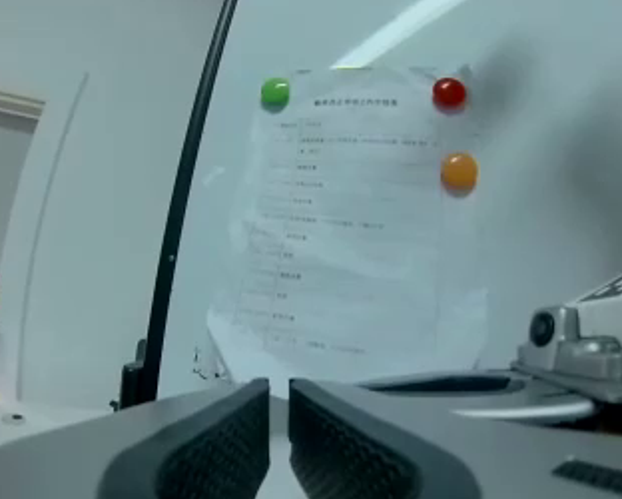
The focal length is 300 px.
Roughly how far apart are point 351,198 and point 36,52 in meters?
1.319

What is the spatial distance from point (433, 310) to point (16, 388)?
111.5 cm

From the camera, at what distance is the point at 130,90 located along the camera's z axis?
2.974 feet

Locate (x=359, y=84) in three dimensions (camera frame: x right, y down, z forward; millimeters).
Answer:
(48, -151, 256)

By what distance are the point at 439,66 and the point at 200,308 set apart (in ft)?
1.026

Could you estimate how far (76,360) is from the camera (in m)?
0.767

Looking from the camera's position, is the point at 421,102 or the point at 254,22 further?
the point at 254,22

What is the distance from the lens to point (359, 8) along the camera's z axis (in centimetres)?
26.9

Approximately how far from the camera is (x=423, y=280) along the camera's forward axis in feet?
0.727

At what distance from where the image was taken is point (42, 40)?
28.11 inches

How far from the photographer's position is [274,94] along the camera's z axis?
266 millimetres

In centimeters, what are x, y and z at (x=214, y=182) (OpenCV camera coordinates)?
(-9.0, -6.3, 26.7)

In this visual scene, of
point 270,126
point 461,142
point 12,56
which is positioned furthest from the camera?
point 12,56

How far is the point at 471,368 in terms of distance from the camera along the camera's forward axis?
0.197 m

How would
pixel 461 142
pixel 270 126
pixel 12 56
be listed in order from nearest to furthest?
pixel 461 142
pixel 270 126
pixel 12 56

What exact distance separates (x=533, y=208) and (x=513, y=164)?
0.128ft

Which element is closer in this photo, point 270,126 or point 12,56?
point 270,126

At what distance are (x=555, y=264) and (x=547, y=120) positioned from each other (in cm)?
12.6

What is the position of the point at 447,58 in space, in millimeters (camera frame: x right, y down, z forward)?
(133, -176, 245)

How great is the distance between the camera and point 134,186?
0.919 m

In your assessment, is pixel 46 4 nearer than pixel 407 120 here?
No

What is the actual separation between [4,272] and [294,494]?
102.5 centimetres

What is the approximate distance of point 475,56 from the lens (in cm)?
24.0
